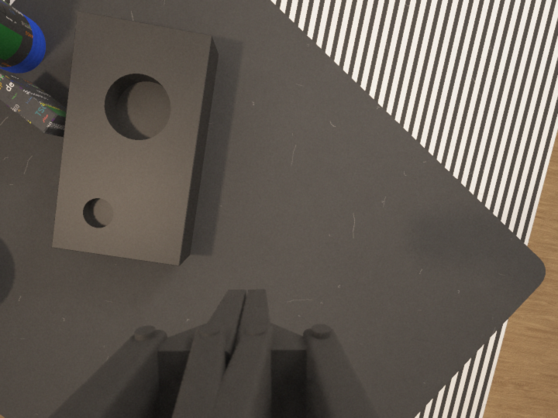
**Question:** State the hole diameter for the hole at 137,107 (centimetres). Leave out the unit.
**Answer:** 5

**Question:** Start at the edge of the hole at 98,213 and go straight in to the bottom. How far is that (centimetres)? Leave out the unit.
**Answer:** 1

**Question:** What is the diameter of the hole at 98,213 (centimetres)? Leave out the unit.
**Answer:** 2

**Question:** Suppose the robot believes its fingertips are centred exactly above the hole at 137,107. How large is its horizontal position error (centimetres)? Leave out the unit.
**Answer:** 13

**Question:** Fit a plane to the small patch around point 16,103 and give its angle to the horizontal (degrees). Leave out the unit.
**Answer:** 0

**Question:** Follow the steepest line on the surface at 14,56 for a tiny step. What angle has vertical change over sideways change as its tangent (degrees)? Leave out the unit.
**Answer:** 90

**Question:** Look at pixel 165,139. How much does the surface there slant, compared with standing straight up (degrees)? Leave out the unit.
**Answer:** 90

